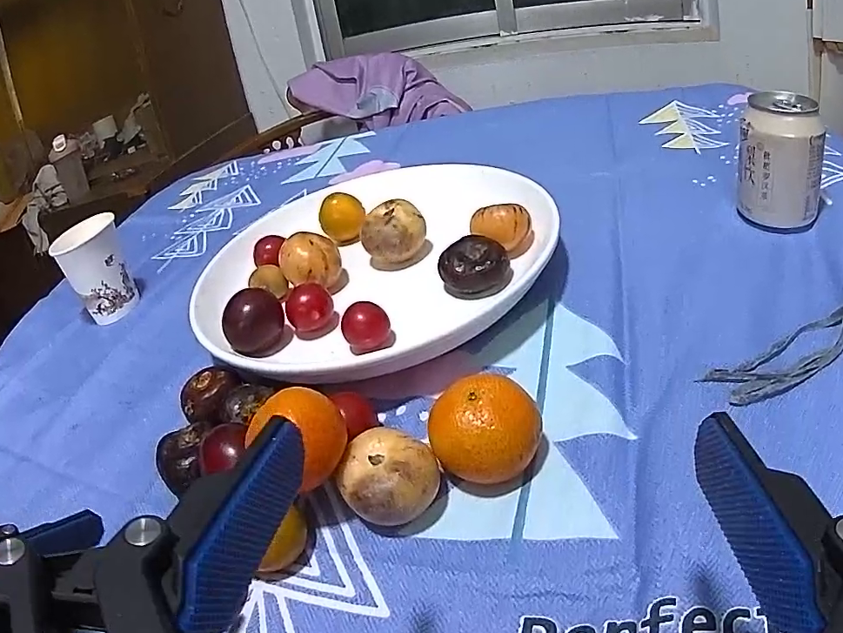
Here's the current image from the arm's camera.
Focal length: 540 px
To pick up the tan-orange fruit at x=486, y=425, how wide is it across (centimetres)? approx. 4.6 centimeters
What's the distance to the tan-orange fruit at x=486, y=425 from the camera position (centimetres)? approx. 20.5 centimeters
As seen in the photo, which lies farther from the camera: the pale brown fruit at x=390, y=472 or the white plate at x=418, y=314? the white plate
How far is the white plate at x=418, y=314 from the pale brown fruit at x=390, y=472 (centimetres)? approx. 13.4 centimeters
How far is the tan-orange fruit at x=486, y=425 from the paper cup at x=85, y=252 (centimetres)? approx. 38.0 centimeters
